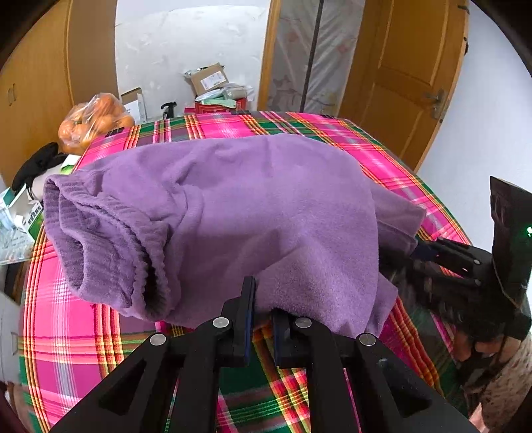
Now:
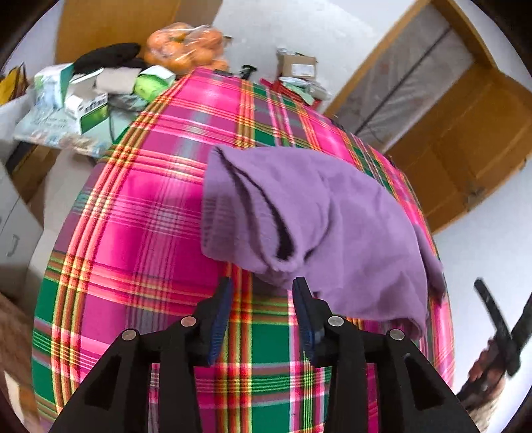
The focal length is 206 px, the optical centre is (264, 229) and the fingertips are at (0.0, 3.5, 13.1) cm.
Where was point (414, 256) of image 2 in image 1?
[321, 205]
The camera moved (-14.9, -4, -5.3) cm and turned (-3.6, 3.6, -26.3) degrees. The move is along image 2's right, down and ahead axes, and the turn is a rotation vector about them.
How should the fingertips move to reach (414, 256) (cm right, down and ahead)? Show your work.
Match in image 1: (321, 205)
Lens distortion: too large to triangulate
Depth ≈ 22.0 cm
Right of the camera ≈ 19.9 cm
Down from the camera ≈ 3.7 cm
From the fingertips = (right, down, depth) - fingertips = (19.9, 3.7, 22.0) - (0.0, 3.5, 13.1) = (19.9, 0.2, 8.9) cm
Between the fingers? no
